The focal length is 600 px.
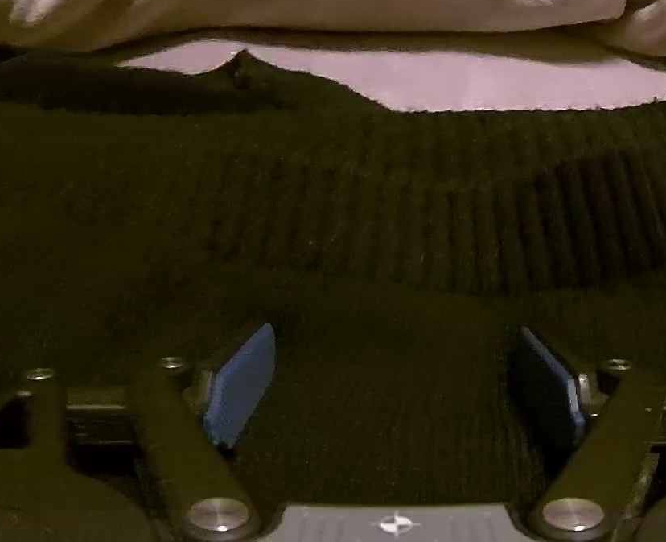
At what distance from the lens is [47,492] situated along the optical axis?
0.06 meters

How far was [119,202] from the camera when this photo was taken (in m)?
0.16

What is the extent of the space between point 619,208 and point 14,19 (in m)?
0.29

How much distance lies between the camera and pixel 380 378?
125 millimetres

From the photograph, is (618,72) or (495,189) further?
(618,72)

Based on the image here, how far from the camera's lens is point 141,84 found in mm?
225

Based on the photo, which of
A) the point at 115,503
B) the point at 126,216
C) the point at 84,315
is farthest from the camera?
the point at 126,216

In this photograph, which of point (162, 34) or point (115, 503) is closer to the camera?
point (115, 503)

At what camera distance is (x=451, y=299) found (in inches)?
5.57

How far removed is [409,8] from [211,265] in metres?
0.21

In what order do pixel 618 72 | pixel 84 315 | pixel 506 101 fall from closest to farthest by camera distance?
1. pixel 84 315
2. pixel 506 101
3. pixel 618 72

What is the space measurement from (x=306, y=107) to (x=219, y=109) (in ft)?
0.11

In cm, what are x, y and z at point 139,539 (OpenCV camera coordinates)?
(-2.0, 2.8, 5.6)

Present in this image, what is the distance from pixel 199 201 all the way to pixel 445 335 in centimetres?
7.4

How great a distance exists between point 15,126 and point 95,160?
0.133ft

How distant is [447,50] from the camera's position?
0.31m

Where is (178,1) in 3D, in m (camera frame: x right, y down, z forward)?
(-0.081, -0.134, 0.278)

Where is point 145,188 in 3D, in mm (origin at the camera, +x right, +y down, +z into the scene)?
(-53, -22, 161)

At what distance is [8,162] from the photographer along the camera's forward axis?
163 mm

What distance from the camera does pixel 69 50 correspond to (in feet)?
0.93

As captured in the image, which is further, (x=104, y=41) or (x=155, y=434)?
(x=104, y=41)

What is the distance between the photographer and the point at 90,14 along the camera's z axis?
0.897 ft

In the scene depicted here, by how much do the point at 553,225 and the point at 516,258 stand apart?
1.4 centimetres
